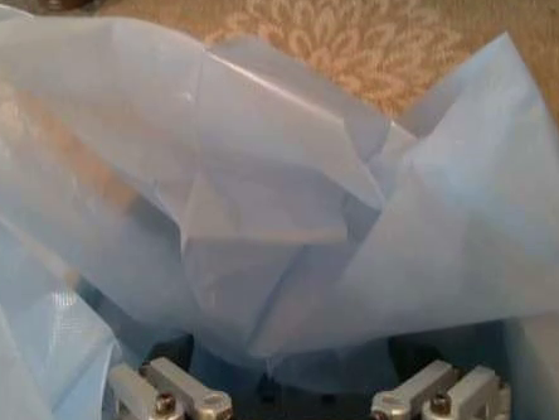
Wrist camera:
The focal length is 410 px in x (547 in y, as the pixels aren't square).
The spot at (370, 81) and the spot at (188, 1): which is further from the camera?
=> The spot at (188, 1)
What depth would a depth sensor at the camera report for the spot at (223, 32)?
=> 709 mm
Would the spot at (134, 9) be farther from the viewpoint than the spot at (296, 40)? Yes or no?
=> Yes
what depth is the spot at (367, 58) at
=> 623 mm
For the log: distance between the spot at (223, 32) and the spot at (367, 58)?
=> 252 mm
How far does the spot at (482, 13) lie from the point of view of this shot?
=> 631 mm
